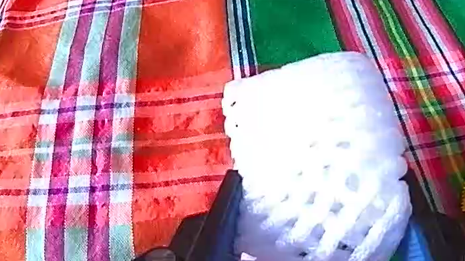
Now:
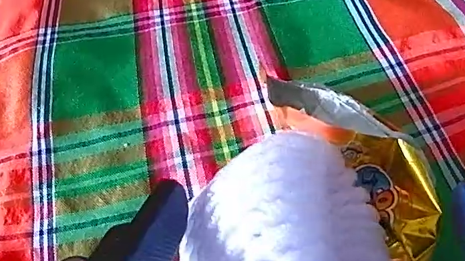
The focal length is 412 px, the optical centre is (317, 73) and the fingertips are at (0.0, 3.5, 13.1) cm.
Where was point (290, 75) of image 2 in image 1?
out of view
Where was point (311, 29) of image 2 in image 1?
out of view
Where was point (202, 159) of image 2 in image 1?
[414, 114]
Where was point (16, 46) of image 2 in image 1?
out of view
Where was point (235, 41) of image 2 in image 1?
[417, 21]
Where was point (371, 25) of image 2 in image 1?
out of view
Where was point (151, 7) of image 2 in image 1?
out of view
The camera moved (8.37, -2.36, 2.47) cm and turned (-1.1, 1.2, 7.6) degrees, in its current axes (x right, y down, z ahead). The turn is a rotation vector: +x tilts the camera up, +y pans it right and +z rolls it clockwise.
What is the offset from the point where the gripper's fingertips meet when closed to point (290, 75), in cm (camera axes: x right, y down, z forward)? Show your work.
Same point in image 1: out of view, so can't triangulate
Estimated depth ≈ 17.9 cm
Right of the camera = (x - centre x) · depth / focal length = (290 - 317) · 17.9 / 412 = -1.2 cm
Down from the camera = (y - centre y) · depth / focal length = (75 - 73) · 17.9 / 412 = 0.1 cm
From the fingertips = (right, down, depth) - fingertips = (-1.2, 0.1, 17.9) - (0.0, 3.5, 13.1) = (-1.2, -3.4, 4.8) cm
Between the fingers? no
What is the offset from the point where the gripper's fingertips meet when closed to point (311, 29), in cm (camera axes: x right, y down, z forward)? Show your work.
Same point in image 1: out of view, so can't triangulate
Estimated depth ≈ 19.9 cm
Right of the camera = (x - centre x) · depth / focal length = (311 - 317) · 19.9 / 412 = -0.3 cm
Down from the camera = (y - centre y) · depth / focal length = (29 - 73) · 19.9 / 412 = -2.1 cm
From the fingertips = (right, down, depth) - fingertips = (-0.3, -2.1, 19.9) - (0.0, 3.5, 13.1) = (-0.3, -5.6, 6.8) cm
Between the fingers? no
